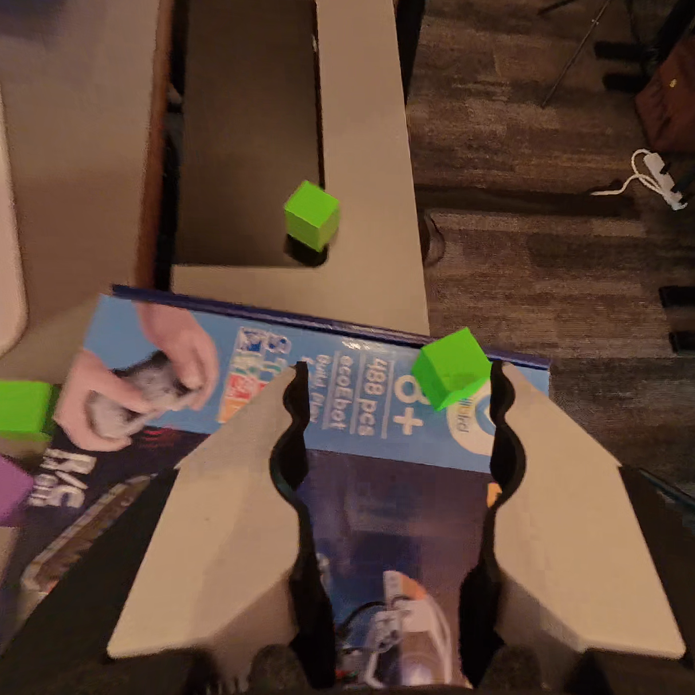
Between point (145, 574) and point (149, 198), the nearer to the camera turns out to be point (145, 574).
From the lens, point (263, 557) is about 2.8 inches away.
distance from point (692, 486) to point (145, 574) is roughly 68.8 inches
